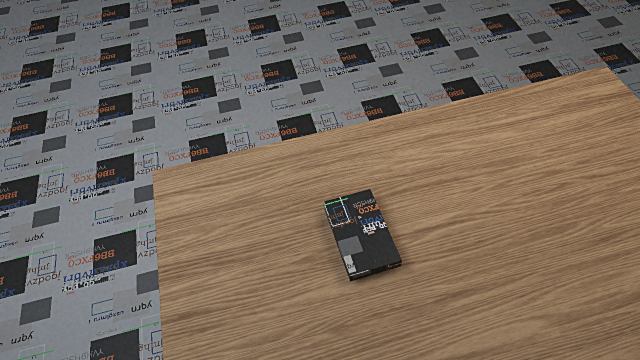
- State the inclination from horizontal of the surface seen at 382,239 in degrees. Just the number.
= 0
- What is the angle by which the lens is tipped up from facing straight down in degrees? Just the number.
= 36
